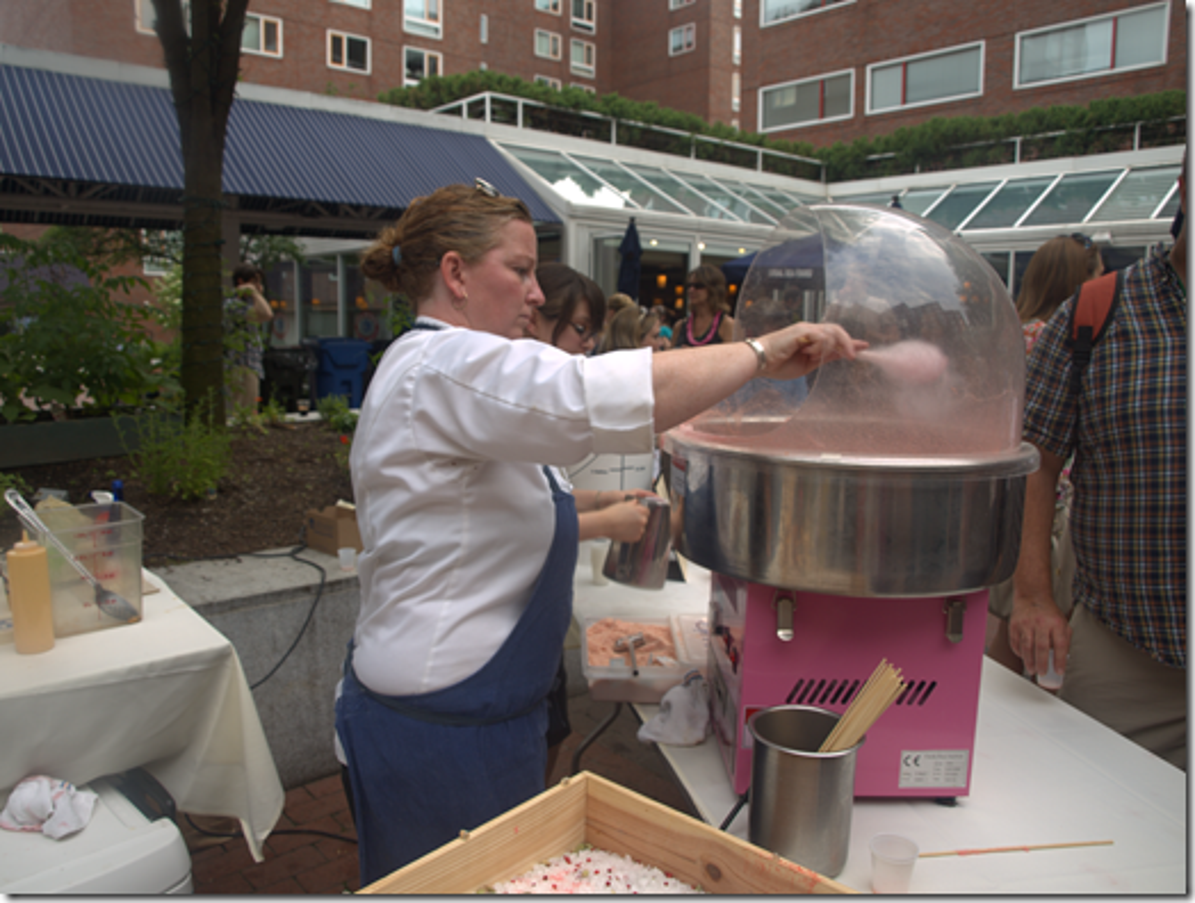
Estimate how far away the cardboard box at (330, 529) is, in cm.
349.8
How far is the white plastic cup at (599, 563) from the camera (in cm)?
292.2
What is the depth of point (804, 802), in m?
1.319
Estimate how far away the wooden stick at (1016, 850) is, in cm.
142.5
